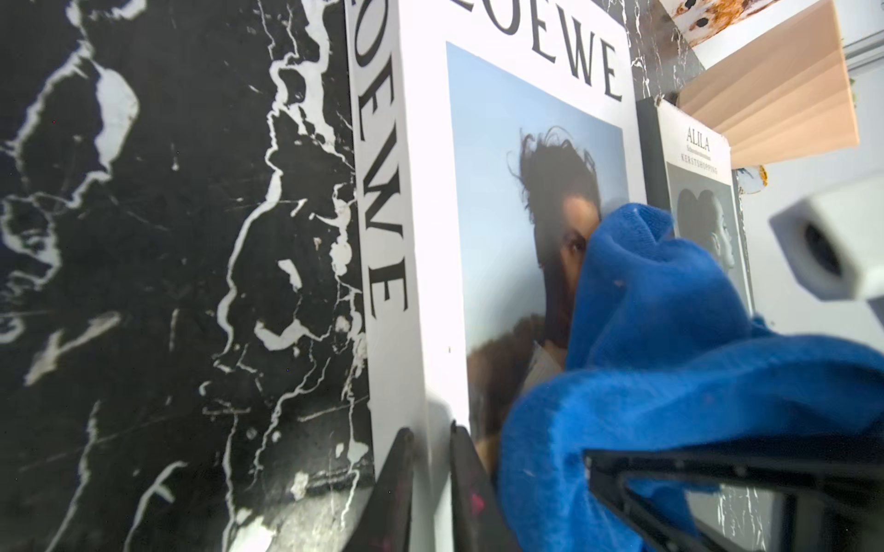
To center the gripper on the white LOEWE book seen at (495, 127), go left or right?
right

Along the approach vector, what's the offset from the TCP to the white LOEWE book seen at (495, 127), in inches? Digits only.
3.2

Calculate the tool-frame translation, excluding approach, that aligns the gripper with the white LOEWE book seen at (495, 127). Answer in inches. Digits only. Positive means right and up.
(1.0, 3.1)

